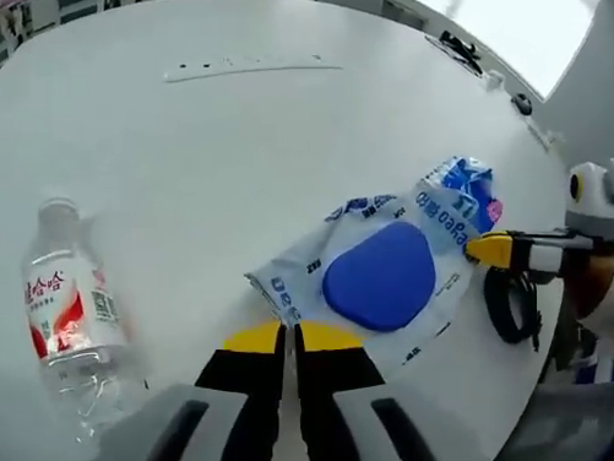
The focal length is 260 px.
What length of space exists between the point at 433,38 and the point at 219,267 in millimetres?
1679

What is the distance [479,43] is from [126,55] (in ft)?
8.163

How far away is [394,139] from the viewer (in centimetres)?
30.6

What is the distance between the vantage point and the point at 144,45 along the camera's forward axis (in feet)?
0.929

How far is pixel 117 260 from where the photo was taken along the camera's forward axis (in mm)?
145

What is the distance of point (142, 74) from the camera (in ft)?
0.803

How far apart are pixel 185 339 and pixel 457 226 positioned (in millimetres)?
248

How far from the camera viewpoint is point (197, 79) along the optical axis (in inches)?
10.38

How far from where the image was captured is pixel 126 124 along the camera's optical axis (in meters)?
0.201

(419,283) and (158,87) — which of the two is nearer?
(419,283)

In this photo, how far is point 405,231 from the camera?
0.705ft

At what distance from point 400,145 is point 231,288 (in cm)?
26.4

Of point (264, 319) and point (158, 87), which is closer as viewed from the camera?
point (264, 319)

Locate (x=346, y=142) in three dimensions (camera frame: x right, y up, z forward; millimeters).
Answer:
(44, 96, 271)

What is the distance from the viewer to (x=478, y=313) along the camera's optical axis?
0.698 feet

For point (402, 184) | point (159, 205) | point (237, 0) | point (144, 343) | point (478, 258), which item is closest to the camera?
point (144, 343)

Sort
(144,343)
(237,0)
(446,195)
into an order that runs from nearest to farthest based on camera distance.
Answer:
(144,343) < (446,195) < (237,0)

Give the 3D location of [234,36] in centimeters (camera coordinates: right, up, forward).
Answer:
(-12.6, 34.8, 35.6)

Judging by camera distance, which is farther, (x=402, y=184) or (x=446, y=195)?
(x=402, y=184)

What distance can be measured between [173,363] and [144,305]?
0.042 m

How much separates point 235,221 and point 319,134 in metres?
0.141

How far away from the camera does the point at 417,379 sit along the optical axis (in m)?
0.166

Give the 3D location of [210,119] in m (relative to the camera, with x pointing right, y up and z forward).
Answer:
(-0.098, 0.112, 0.233)
